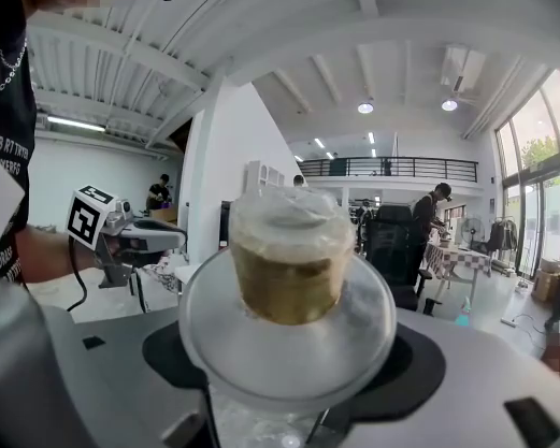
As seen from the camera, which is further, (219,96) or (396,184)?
(396,184)

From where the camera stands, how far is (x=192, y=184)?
4.923 feet

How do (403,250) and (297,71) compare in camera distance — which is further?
(297,71)

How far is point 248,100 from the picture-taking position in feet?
8.811

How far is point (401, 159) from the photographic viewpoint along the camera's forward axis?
16.306 feet

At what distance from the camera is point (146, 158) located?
352.8cm

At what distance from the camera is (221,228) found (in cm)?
167.4

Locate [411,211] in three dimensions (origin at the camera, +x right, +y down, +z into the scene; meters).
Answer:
(1.223, -0.116, 1.250)

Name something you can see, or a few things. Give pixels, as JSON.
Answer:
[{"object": "bottle", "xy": [288, 269]}]

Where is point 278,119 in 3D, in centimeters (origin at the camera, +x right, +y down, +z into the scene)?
(-8.8, -466.4, 649.1)

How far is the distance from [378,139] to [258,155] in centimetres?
528.6

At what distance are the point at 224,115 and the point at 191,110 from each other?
1047 mm

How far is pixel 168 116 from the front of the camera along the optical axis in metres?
2.241

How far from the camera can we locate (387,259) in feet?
4.362

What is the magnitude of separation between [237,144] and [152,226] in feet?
9.287

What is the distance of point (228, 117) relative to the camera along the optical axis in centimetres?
151.6

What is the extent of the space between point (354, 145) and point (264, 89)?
4.191 meters

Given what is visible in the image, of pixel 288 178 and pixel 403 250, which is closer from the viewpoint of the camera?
pixel 403 250
